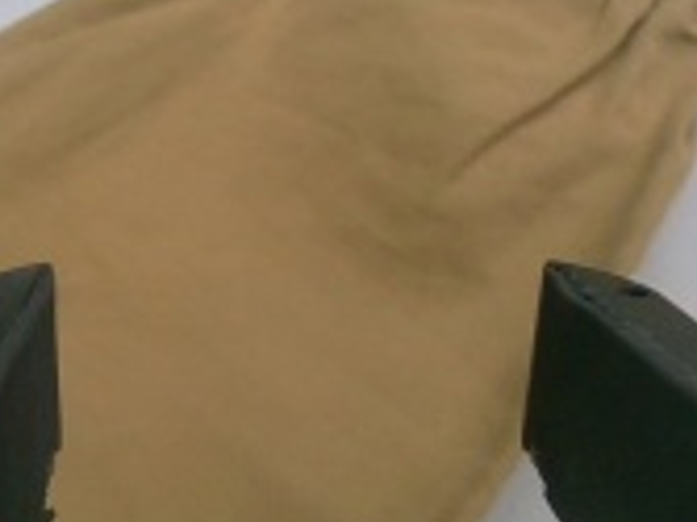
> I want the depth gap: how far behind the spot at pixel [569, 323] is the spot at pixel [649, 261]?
12.3 centimeters
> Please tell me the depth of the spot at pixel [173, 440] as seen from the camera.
17.0 centimeters
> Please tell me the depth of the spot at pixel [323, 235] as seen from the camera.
19.9 centimeters
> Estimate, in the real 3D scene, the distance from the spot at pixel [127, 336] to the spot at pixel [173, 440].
2.6 centimeters
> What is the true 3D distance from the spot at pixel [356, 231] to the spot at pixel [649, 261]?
7.0 centimeters
